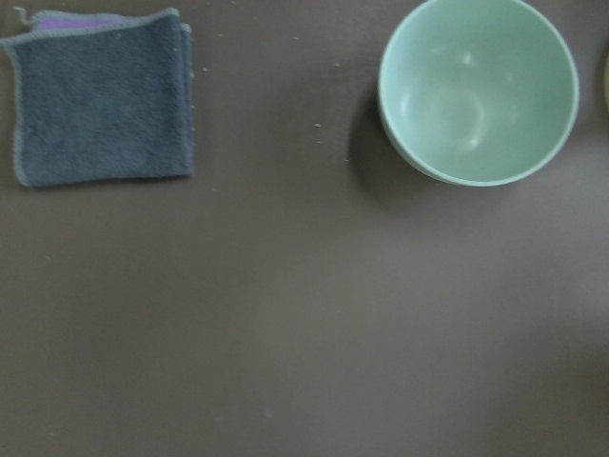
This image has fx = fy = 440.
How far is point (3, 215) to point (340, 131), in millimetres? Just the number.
256

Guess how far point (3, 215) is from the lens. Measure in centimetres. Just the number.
32.0

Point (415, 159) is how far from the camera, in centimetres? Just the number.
28.6

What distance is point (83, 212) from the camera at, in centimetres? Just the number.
32.3

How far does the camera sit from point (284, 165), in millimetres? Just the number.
336

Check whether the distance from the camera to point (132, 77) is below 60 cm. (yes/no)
Yes.

